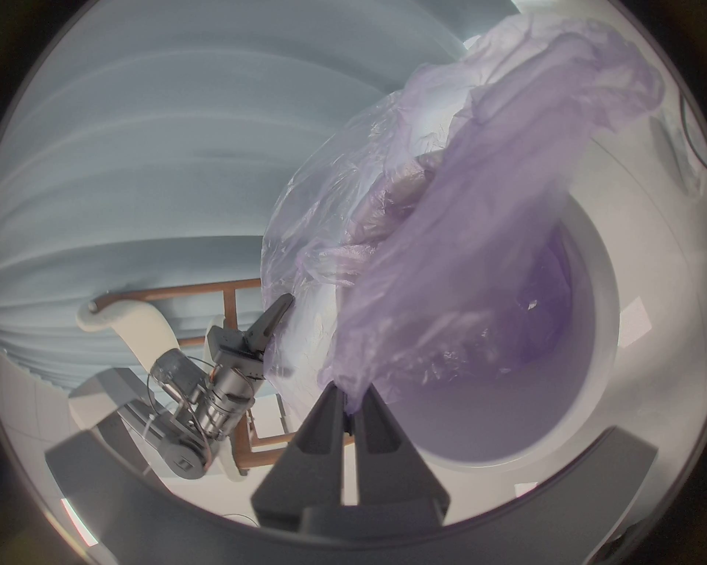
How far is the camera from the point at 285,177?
328 millimetres

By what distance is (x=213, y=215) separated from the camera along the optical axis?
0.881 ft

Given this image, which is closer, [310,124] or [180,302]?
[310,124]

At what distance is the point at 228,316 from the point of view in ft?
1.335

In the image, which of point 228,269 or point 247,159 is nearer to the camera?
point 247,159

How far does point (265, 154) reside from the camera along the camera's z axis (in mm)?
291

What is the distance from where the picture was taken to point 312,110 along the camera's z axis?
17.9 cm

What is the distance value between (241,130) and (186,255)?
28.8 centimetres

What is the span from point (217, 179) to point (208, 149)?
0.191 feet

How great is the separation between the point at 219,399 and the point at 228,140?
0.360m

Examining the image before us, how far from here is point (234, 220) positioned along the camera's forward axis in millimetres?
291

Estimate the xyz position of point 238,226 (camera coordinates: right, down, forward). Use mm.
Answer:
(-203, -101, 300)

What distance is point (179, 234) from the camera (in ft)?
0.809

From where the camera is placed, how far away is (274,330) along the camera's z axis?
0.194 meters

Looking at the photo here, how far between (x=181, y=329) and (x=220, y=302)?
203mm

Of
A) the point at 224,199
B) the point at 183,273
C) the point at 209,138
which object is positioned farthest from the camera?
the point at 183,273

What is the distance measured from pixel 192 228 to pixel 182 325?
43.6 cm

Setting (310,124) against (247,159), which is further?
(247,159)

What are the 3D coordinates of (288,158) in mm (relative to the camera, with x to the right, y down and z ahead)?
(-123, -239, 314)

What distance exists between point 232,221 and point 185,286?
217 millimetres

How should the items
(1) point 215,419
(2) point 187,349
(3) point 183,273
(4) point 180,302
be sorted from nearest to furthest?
(1) point 215,419
(3) point 183,273
(4) point 180,302
(2) point 187,349

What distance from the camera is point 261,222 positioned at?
1.061 ft

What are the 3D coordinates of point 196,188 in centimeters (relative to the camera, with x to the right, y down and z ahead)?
(-26.2, -15.9, 24.1)
